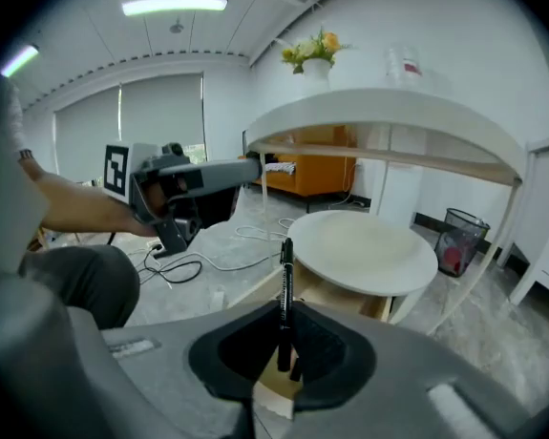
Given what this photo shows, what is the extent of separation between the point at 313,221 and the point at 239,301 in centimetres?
35.1

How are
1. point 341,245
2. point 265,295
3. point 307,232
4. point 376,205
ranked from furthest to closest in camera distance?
1. point 376,205
2. point 307,232
3. point 341,245
4. point 265,295

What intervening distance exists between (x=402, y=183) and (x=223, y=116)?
132.66 inches

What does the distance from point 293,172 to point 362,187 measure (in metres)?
0.737

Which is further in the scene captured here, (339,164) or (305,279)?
(339,164)

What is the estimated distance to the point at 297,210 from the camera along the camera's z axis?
4.069 feet

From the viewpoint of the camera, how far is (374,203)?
0.910 m

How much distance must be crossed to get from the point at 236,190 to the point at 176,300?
0.503 meters

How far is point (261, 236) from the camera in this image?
82.8 centimetres

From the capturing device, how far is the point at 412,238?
339mm

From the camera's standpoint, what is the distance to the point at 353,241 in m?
0.354

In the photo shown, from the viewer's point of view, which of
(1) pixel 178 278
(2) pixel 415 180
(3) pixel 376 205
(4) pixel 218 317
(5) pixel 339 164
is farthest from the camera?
(5) pixel 339 164

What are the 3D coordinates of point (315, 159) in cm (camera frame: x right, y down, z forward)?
(30.7, -46.2, 103.6)

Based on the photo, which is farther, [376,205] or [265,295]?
[376,205]

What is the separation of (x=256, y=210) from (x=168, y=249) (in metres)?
1.124

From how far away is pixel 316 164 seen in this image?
3.469 ft

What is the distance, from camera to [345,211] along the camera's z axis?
0.570 metres

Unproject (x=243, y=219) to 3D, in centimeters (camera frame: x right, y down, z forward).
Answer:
(-23.2, 0.3, 108.6)

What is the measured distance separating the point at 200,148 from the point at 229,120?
0.859 meters

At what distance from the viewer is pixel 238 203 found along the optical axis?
5.092 ft

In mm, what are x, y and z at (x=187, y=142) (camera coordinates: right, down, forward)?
(-1838, -1613, 2647)

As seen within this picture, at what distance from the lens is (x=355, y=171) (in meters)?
1.275

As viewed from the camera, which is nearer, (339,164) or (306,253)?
(306,253)
